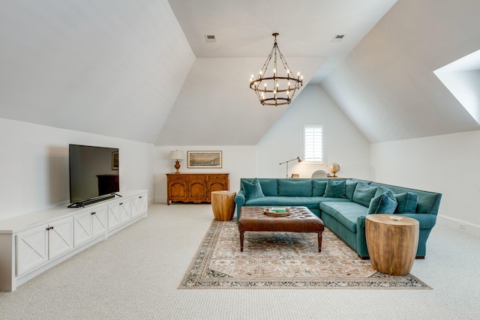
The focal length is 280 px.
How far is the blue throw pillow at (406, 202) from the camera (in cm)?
379.3
